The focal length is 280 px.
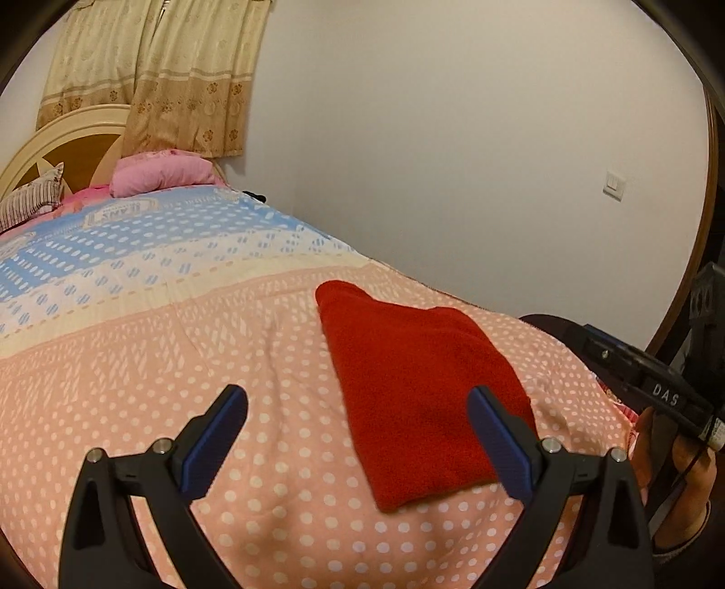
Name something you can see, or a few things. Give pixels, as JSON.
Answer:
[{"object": "white light switch", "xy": [615, 185]}]

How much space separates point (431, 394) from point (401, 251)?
1.428 meters

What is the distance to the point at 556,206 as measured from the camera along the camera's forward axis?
35.25 inches

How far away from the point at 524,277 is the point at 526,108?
0.803 m

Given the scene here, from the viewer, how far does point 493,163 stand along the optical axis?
1.032 meters

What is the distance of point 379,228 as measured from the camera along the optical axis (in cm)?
163.5

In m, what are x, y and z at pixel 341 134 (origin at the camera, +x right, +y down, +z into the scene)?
(-0.087, -1.161, 1.579)

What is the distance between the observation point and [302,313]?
39.5 centimetres

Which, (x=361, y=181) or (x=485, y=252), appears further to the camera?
(x=361, y=181)

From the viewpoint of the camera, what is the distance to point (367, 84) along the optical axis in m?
1.298

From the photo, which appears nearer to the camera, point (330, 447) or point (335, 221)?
point (330, 447)

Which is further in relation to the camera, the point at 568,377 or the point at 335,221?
the point at 335,221

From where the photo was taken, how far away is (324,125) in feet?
5.399

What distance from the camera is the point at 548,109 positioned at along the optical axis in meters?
0.736

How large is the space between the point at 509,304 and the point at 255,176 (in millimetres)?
1884

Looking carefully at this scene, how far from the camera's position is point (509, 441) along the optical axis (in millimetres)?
70

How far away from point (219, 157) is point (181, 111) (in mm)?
469

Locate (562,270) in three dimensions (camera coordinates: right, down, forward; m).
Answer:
(0.917, -0.175, 0.965)
